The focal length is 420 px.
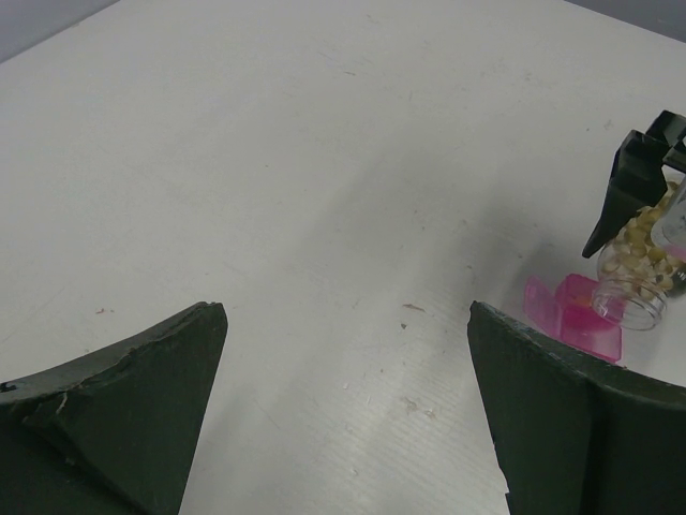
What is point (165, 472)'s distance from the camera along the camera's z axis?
0.344ft

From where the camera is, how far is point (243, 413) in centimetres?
25.8

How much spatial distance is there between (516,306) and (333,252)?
138mm

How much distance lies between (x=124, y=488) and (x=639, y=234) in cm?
28.2

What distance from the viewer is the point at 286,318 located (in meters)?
0.291

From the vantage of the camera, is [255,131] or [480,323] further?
[255,131]

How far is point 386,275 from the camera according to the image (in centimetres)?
31.1

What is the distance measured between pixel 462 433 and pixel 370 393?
2.41 inches

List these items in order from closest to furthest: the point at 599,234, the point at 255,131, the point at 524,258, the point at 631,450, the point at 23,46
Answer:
1. the point at 631,450
2. the point at 599,234
3. the point at 524,258
4. the point at 255,131
5. the point at 23,46

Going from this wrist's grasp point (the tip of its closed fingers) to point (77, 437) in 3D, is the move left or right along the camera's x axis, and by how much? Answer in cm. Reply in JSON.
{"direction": "left", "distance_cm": 4.5}

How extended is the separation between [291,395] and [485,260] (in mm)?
175

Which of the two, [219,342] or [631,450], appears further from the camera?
[219,342]

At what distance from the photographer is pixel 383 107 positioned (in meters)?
0.404

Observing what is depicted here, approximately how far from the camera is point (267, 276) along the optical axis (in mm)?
307

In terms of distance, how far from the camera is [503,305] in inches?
11.90

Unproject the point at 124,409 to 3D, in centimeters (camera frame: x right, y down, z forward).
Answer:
(-4.5, 3.0, 8.5)

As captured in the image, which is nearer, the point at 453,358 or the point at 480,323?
the point at 480,323

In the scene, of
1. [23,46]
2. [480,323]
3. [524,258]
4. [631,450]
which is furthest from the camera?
[23,46]

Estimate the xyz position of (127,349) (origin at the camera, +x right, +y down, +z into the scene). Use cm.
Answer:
(-5.0, 2.0, 9.7)

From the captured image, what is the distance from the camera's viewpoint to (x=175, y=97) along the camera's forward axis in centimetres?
40.1

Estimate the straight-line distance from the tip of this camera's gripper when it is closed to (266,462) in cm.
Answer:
14.4

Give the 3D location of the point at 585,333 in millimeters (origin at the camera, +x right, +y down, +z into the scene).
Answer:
(158, 46, 271)

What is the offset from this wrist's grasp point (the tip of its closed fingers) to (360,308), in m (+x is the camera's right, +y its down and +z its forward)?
(0.012, 0.015, 0.147)

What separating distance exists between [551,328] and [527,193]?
130mm

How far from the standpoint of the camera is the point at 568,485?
0.267 ft

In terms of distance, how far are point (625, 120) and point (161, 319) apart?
45.8 centimetres

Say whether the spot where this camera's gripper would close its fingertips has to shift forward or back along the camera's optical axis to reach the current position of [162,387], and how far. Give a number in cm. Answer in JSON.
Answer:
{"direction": "back", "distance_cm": 4.7}
